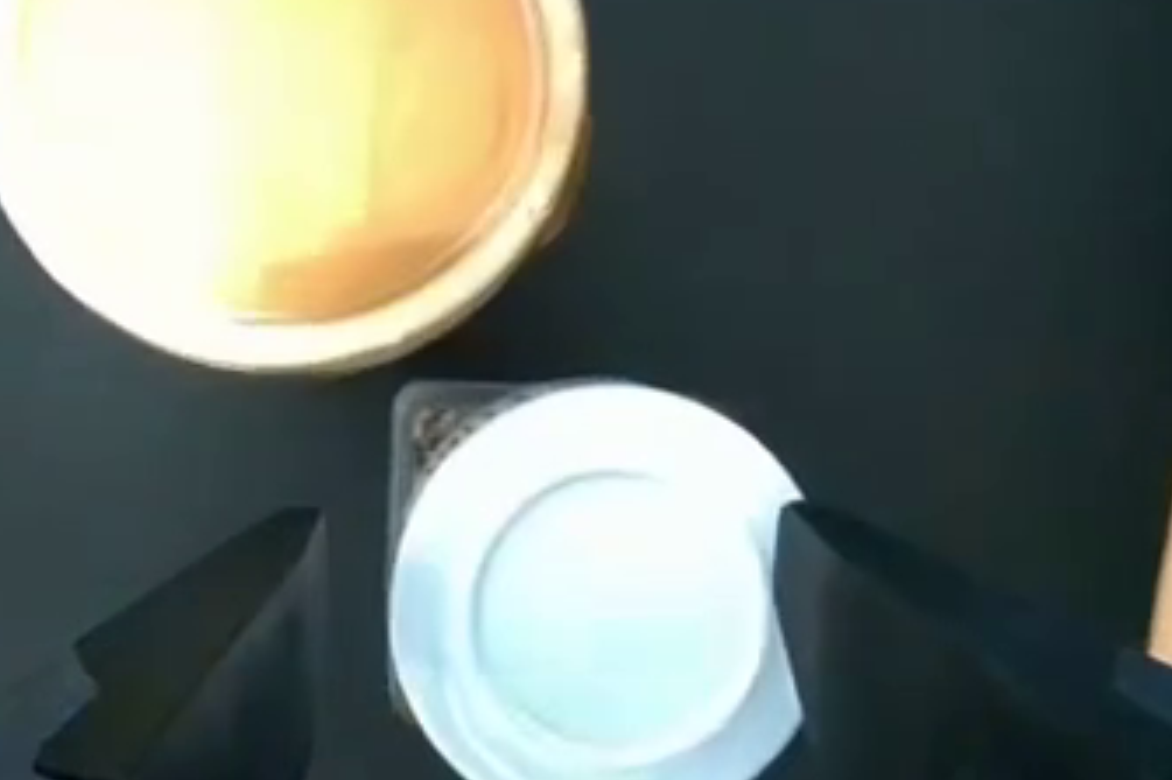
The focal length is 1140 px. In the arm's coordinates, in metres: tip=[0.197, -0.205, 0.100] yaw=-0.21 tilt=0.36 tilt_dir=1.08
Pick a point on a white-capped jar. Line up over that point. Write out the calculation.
White-capped jar: pixel (596, 603)
Going straight down, the gripper lands at: (534, 559)
Offset right in the picture: about 0.006 m
Offset up in the picture: about -0.005 m
Picture right, in the arm's axes = (cos(yaw), sin(yaw)) = (cos(-0.21), sin(-0.21)) = (0.978, -0.208)
Picture up, in the arm's axes = (-sin(yaw), cos(yaw)) = (0.208, 0.978)
Move = offset right * picture right + offset up * picture up = 0.006 * (0.978, -0.208) + (-0.005) * (0.208, 0.978) = (0.005, -0.006) m
Goal = tip + move = (0.197, -0.205) + (0.005, -0.006) = (0.202, -0.211) m
Length of the move = sqrt(0.005^2 + (-0.006)^2) = 0.008 m
Lined up already (within 0.02 m)? 0.008 < 0.02, so yes
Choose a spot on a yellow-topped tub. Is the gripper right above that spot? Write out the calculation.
Yellow-topped tub: pixel (278, 57)
Going straight down, the gripper lands at: (534, 559)
Offset right in the picture: about -0.025 m
Offset up in the picture: about 0.048 m
Picture right, in the arm's axes = (cos(yaw), sin(yaw)) = (cos(-0.21), sin(-0.21)) = (0.978, -0.208)
Picture up, in the arm's axes = (-sin(yaw), cos(yaw)) = (0.208, 0.978)
Move = offset right * picture right + offset up * picture up = -0.025 * (0.978, -0.208) + 0.048 * (0.208, 0.978) = (-0.014, 0.052) m
Goal = tip + move = (0.197, -0.205) + (-0.014, 0.052) = (0.183, -0.153) m
Length of the move = sqrt((-0.014)^2 + 0.052^2) = 0.054 m
Lined up (within 0.02 m)? 0.054 >= 0.02, so no
